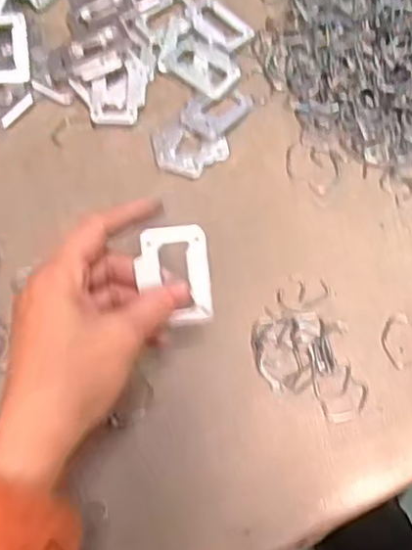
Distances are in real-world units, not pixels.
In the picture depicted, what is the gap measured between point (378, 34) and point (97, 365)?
343 millimetres

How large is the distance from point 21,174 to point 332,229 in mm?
221

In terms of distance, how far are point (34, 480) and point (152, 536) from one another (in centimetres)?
12.3

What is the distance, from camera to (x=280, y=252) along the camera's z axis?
43.4cm

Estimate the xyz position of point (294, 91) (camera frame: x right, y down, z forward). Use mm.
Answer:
(67, -138, 486)

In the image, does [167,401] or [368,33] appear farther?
[368,33]

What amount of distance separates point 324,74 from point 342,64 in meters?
0.015

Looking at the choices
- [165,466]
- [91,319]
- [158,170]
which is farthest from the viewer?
[158,170]

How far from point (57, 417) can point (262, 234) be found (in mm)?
210

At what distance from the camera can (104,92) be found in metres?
0.478

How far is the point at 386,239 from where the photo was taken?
0.438m

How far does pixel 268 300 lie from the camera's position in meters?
0.418

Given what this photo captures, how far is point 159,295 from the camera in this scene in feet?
1.101

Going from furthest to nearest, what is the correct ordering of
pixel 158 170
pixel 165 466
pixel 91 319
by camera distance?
pixel 158 170 > pixel 165 466 > pixel 91 319

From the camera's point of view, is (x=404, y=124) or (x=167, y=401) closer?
(x=167, y=401)

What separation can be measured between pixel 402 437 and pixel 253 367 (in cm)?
10.0

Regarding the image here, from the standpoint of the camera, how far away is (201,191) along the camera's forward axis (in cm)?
45.2

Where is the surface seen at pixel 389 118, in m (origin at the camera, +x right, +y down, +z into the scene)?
(0.135, -0.114, 0.468)

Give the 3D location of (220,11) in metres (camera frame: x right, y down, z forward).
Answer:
(0.012, -0.208, 0.515)

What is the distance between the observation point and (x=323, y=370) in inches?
15.70

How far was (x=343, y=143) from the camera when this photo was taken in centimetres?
46.7

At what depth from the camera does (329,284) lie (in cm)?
42.4
